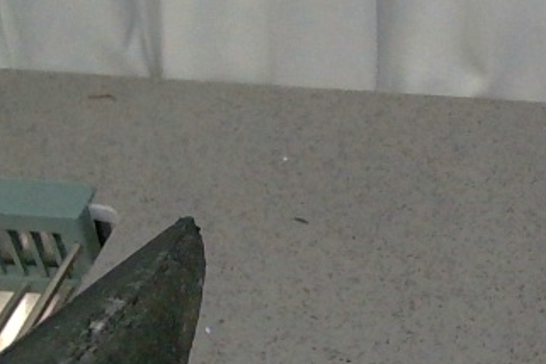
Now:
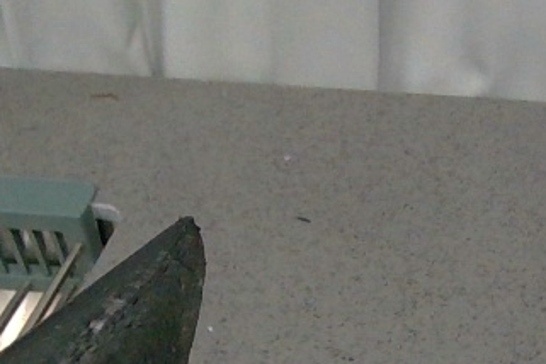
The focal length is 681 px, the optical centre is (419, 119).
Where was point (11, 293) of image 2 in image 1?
[9, 294]
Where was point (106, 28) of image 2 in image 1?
[104, 29]
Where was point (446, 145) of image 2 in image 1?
[444, 146]
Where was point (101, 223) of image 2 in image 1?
[98, 224]
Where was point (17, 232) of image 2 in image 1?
[15, 233]
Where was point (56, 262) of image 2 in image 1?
[54, 264]
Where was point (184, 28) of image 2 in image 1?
[182, 29]
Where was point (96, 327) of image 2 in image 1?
on the gripper
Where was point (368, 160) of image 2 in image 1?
[366, 161]
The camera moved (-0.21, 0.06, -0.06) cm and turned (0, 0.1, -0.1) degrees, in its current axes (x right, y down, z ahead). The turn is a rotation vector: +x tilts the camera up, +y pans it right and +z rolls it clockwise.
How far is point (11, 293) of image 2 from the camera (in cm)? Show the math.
In image 1: (9, 294)
Lens distortion: too large to triangulate
Estimated depth ≈ 48.2 cm
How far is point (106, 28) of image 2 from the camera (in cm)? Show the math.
In image 1: (104, 29)
Lens distortion: small
Corrected for the turn = (104, 29) rotated by (0, -0.1, 0.1) degrees = (103, 28)
Parallax in x = 103 − 106 = -3 px, too small to triangulate
Estimated depth ≈ 63.5 cm
